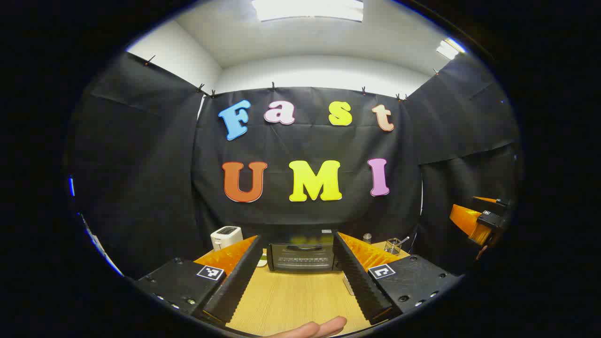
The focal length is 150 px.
[INFO] measured depth of the surface at (384,100): 100.6 cm
[INFO] camera range to the surface at (227,258): 8.7 cm
[INFO] estimated 3D distance, the surface at (339,227) to the surface at (384,100): 122.0 cm
